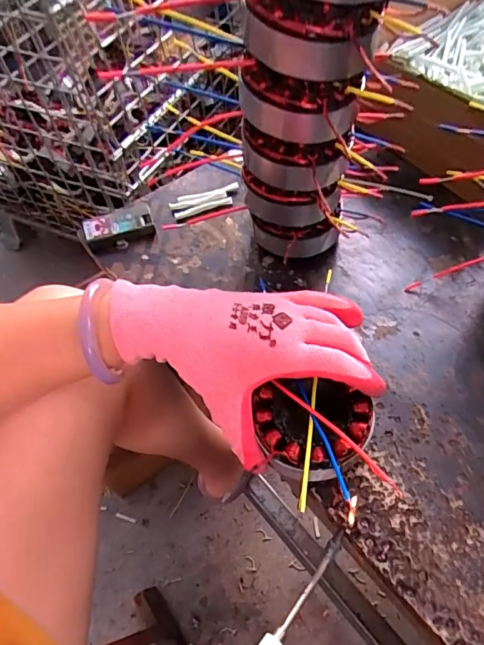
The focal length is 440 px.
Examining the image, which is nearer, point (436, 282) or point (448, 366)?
point (448, 366)

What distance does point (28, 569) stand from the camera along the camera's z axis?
34.0 cm

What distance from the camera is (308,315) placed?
30.4cm

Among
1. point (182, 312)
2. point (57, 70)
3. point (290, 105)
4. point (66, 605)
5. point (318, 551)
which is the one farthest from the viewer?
point (57, 70)

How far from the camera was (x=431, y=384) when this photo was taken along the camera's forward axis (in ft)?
1.13

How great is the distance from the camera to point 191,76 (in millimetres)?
1066

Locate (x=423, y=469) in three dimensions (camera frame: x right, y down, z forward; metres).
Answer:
(0.135, 0.111, 0.301)

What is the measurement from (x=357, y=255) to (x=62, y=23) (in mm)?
656

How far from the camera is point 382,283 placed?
412 mm

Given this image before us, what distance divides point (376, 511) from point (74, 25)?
878mm

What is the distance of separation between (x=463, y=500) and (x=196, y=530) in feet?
2.14

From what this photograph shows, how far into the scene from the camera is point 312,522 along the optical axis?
31.51 inches

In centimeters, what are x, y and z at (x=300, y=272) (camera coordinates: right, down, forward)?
(5.8, -4.1, 42.8)

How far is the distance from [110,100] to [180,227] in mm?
990

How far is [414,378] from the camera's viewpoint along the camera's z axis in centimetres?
34.9

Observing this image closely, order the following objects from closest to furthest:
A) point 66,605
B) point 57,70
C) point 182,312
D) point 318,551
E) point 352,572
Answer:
point 182,312 → point 66,605 → point 318,551 → point 352,572 → point 57,70

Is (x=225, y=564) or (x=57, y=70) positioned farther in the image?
(x=57, y=70)

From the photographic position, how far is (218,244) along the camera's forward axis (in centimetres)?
46.7

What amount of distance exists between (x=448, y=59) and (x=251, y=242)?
340 millimetres

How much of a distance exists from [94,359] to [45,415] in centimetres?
8.3

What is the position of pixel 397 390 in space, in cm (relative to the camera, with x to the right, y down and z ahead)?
(12.7, 5.8, 34.3)

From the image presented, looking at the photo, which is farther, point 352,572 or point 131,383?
point 352,572

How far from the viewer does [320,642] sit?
26.13 inches
